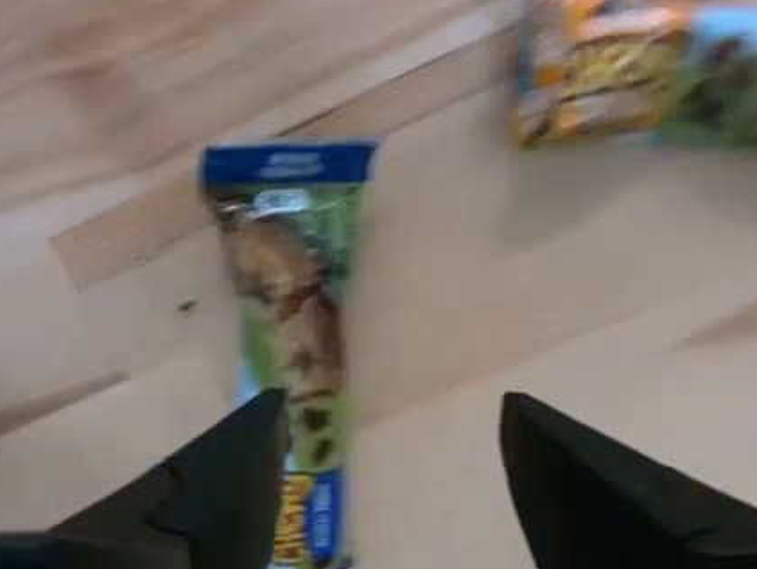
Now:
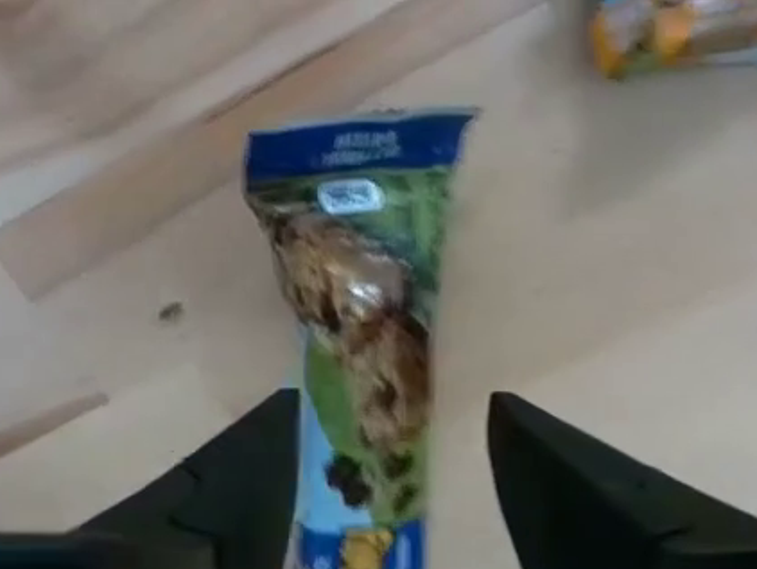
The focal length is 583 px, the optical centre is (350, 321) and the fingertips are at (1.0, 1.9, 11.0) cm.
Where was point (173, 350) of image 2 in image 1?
[186, 339]
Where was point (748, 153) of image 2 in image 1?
[638, 212]
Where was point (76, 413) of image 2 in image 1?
[101, 387]
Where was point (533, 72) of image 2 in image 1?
[477, 141]
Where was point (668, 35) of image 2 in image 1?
[566, 120]
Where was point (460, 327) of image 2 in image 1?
[402, 333]
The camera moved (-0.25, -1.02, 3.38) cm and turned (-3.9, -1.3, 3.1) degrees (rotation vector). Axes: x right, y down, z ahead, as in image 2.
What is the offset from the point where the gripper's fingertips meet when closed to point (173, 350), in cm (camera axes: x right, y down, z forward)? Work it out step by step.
In image 1: (186, 339)
Lens distortion: small
Without the rotation = (186, 339) rotated by (3.9, 1.3, -3.1) degrees = (200, 308)
Parallax in y = 308 − 350 = -42 px
Pixels from centre = 308 − 321 = -13 px
Depth = (focal length × move down − pixels from centre × move ahead) / parallax = (583 × (-1.02) − (-13) × 3.38) / (-42) = (-594.66 − (-43.94)) / (-42) = -550.72 / (-42) = 13.1 cm
Right of the camera = (x − centre x) × depth / focal length = (173 − 350) × 13.1 / 583 = -4.0 cm
Down from the camera = (y − centre y) × depth / focal length = (350 − 321) × 13.1 / 583 = 0.7 cm
Offset = (right, down, depth) − fingertips = (-4.0, 0.7, 13.1) − (1.0, 1.9, 11.0) = (-5.0, -1.2, 2.1) cm
Would the fingertips close on that exact spot? no
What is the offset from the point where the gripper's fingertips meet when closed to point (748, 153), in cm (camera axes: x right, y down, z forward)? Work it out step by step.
In image 1: (638, 212)
Lens distortion: small
Without the rotation = (638, 212) rotated by (3.9, 1.3, -3.1) degrees = (652, 152)
Parallax in x = 652 − 748 = -96 px
Pixels from centre = 652 − 350 = 302 px
Depth = (focal length × move right − pixels from centre × move ahead) / parallax = (583 × (-0.25) − 302 × 3.38) / (-96) = (-145.75 − 1020.76) / (-96) = -1166.51 / (-96) = 12.2 cm
Right of the camera ≈ 8.5 cm
Down from the camera ≈ -3.6 cm
Offset = (right, down, depth) − fingertips = (8.5, -3.6, 12.2) − (1.0, 1.9, 11.0) = (7.5, -5.5, 1.2) cm
Would the fingertips close on that exact spot? no
